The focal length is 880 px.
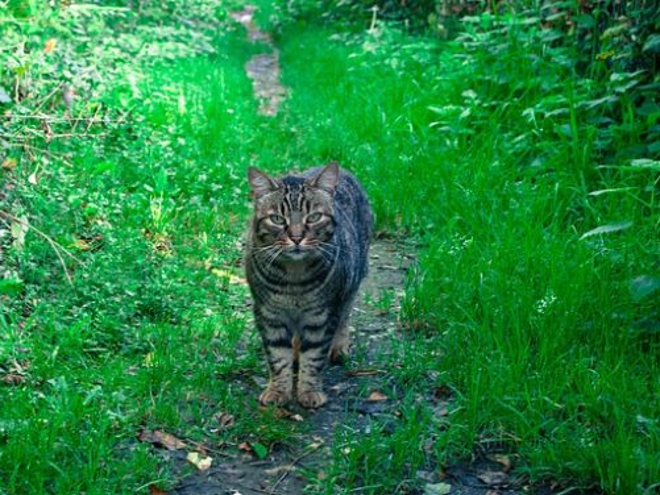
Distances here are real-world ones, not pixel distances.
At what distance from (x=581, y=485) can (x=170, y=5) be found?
495 inches

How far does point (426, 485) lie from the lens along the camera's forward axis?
3630 millimetres

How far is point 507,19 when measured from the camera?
26.8ft

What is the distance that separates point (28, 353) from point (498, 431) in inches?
89.7

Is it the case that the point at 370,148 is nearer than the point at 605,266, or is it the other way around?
the point at 605,266

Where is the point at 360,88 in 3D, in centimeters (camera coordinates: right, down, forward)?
(33, -172, 960)

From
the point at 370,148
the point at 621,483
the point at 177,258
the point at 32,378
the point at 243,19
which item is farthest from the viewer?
the point at 243,19

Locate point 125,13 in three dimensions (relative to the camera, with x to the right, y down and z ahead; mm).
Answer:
(-2967, -3398, 12789)

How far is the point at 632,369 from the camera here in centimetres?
404

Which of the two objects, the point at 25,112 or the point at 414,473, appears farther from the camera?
the point at 25,112

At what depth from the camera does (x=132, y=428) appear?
12.7 ft

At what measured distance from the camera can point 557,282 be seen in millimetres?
4688

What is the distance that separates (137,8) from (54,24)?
5.16m

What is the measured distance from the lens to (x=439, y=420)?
13.1 feet

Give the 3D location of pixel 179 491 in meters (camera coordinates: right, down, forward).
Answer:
(-0.61, 1.00, 3.59)

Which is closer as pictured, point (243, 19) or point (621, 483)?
point (621, 483)

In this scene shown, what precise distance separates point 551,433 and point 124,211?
11.6 feet

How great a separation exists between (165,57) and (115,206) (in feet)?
18.8

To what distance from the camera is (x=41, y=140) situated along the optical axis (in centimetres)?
670

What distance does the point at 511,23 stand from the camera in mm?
8036

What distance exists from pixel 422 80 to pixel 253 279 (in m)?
5.38

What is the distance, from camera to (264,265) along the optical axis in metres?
4.37

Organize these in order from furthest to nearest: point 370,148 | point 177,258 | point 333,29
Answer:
point 333,29
point 370,148
point 177,258
